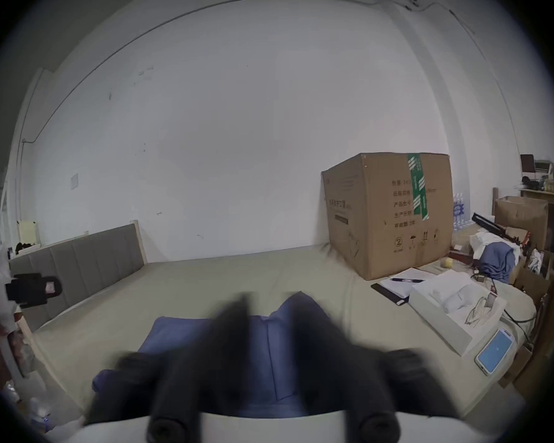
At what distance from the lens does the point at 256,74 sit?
3.466 feet

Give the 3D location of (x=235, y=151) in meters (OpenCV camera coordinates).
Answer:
(-0.283, -0.489, 1.151)

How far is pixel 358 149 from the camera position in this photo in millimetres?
1155

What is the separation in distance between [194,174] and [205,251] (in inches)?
22.55

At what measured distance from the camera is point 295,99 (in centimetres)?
109.5

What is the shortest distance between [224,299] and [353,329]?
48.3 centimetres

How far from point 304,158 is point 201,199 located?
2.559ft

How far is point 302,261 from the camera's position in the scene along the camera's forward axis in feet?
3.13

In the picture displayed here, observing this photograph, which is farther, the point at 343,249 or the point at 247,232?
the point at 247,232

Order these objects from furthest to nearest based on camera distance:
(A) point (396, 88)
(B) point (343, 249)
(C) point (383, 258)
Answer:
(A) point (396, 88) > (B) point (343, 249) > (C) point (383, 258)

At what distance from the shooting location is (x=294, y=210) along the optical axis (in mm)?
1217

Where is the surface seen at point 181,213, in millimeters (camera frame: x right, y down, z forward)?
(-713, -60, 1206)

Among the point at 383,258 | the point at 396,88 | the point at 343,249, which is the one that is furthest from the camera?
the point at 396,88

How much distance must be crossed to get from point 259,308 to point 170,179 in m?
1.14

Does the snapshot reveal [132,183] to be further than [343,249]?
Yes

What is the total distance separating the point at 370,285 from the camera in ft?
1.94

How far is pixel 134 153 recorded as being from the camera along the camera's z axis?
3.672 feet

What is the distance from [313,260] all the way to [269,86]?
125.2 centimetres

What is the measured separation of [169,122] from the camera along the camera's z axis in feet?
3.60

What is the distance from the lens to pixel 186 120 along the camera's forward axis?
1.10m

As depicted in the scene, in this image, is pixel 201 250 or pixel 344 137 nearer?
pixel 344 137

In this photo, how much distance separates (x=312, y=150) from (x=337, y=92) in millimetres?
541

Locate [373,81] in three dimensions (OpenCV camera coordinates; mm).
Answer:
(835, -1182, 1054)
